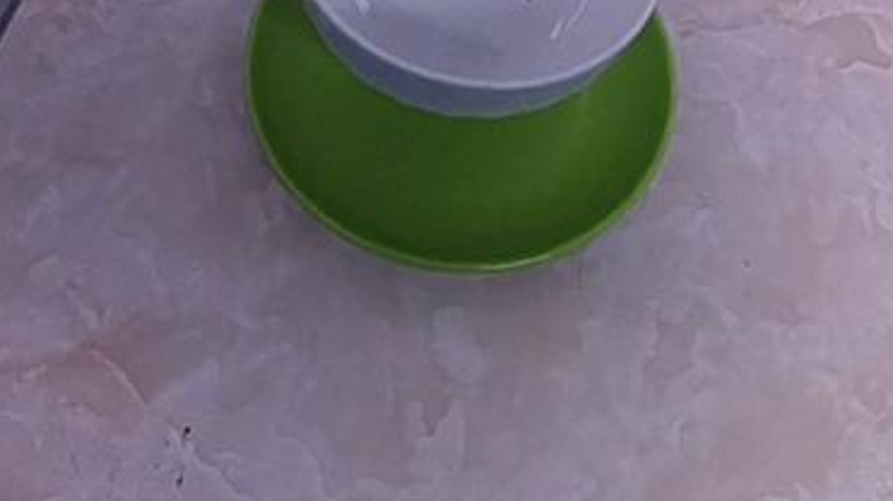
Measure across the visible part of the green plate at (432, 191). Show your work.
True size ≈ 13.9 cm
Edges: (250, 103), (660, 159)
Size in pixels = sqrt((660 - 250)^2 + (159 - 103)^2) = 414 px
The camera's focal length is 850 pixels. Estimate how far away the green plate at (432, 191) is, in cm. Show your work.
Distance from the camera = focal length * true size / size in pixels = 850 * 13.9 / 414 = 28.5 cm
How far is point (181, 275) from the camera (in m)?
0.258
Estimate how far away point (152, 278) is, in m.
0.255
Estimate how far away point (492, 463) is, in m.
0.262
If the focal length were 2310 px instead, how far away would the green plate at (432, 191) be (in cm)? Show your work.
Distance from the camera = focal length * true size / size in pixels = 2310 * 13.9 / 414 = 77.6 cm
